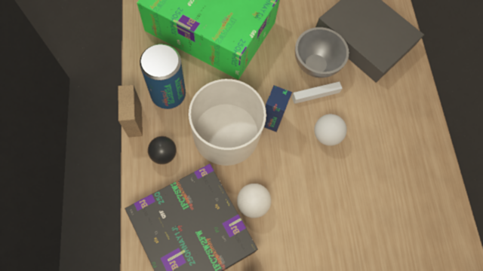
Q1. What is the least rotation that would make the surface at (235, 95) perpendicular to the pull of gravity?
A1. 89°

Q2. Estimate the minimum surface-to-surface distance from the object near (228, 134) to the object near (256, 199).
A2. 48 mm

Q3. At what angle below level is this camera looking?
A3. 69°

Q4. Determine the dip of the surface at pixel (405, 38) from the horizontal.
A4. 0°

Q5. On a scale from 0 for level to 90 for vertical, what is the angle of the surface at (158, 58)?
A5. 0°

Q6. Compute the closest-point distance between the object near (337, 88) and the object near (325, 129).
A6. 49 mm

